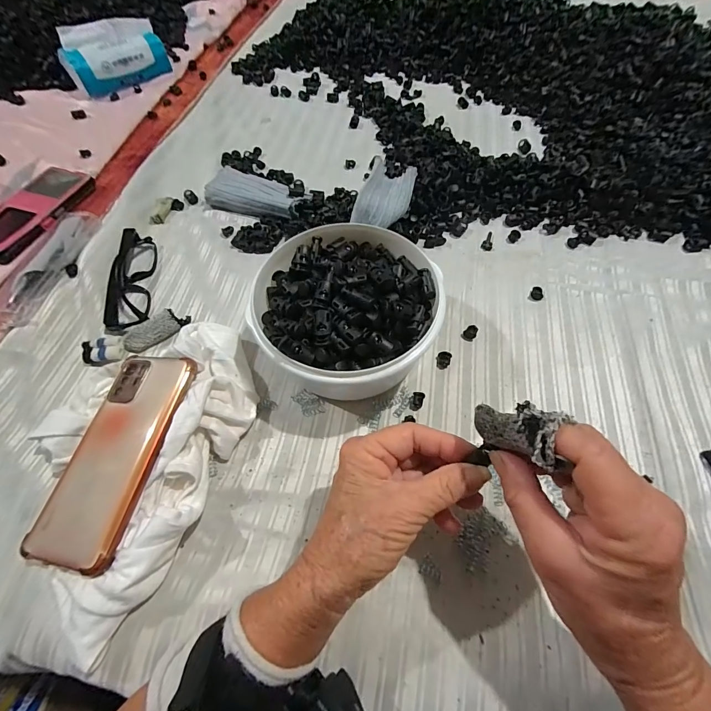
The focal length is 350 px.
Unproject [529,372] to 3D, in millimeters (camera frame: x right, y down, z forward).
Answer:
(166, 16, 335)

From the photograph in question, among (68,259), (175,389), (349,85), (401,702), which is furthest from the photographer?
(349,85)

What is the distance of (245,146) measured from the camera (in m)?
0.518

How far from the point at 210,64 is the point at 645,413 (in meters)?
0.898

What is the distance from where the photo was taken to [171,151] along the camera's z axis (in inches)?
20.19

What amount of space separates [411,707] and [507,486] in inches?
6.14

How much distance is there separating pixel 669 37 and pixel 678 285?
1.484ft

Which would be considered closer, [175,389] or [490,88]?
[175,389]

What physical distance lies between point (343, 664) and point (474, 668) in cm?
8.3

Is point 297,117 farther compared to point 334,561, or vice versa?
point 297,117

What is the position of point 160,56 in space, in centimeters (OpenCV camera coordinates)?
(-35.0, -53.7, 61.7)

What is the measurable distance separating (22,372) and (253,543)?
0.917 feet

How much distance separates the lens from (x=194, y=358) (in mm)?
307

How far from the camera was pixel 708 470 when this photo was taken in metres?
0.282

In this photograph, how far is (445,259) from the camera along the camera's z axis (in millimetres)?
401

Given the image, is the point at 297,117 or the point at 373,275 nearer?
the point at 373,275

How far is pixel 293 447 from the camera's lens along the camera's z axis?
0.987ft

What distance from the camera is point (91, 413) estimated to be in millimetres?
300

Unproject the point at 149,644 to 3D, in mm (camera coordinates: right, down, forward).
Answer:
(-135, 190, 232)

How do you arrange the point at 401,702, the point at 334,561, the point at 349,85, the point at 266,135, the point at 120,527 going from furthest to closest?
the point at 349,85 → the point at 266,135 → the point at 120,527 → the point at 401,702 → the point at 334,561

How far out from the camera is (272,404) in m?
0.320

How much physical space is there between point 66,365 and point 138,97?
22.07 inches

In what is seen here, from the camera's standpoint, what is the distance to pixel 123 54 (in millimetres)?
593
